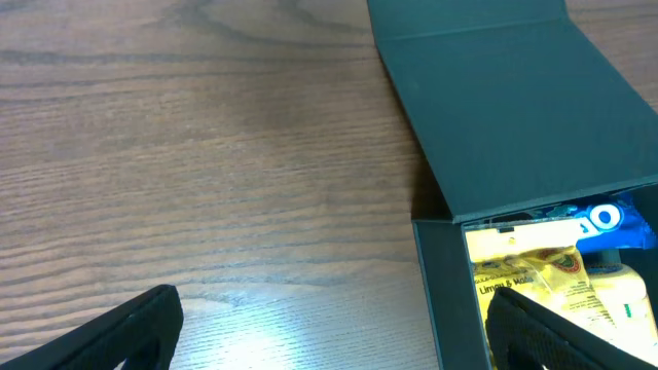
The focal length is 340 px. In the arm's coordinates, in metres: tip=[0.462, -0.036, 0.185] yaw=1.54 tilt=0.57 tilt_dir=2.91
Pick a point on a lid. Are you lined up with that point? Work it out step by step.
Lid: pixel (536, 123)
Going straight down, the gripper lands at: (301, 247)
Error right in the picture ≈ 0.176 m
Error up in the picture ≈ 0.099 m
Picture right, in the arm's axes = (cos(yaw), sin(yaw)) = (cos(1.54), sin(1.54)) = (0.031, 1.000)
Picture up, in the arm's axes = (-sin(yaw), cos(yaw)) = (-1.000, 0.031)
Move = error right × picture right + error up × picture up = 0.176 × (0.031, 1.000) + 0.099 × (-1.000, 0.031) = (-0.094, 0.179) m
Target = tip + move = (0.462, -0.036) + (-0.094, 0.179) = (0.368, 0.143) m
Distance to move = √((-0.094)² + 0.179²) = 0.202 m
Lined up (within 0.02 m)? 0.202 ≥ 0.02, so no
